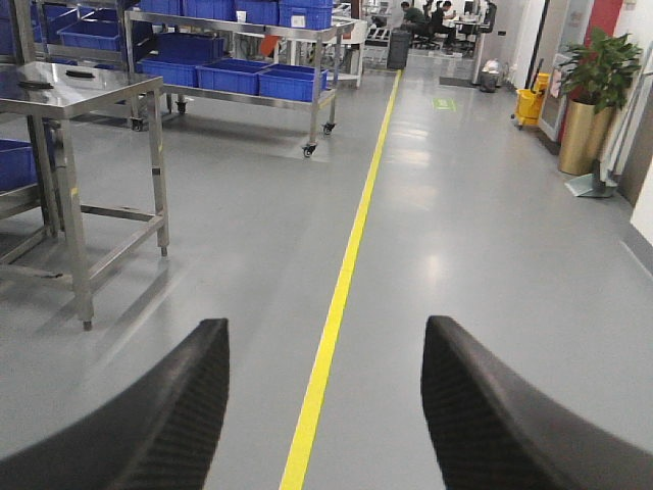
Query: I want to know how far the surface at (359, 162) is from the camera.
Result: 12.2 ft
Query: Camera distance of the surface at (515, 329)?
Result: 6.5 ft
Query: Judging by depth only, is the surface at (486, 357) nearer to the viewer than the surface at (109, 286)?
Result: yes
Query: depth of the surface at (198, 394)
Result: 0.3 ft
Query: What depth would a depth sensor at the camera report for the surface at (503, 275)?
Result: 7.8 ft
Query: Estimate the camera's range to the surface at (283, 25).
Result: 11.8 ft
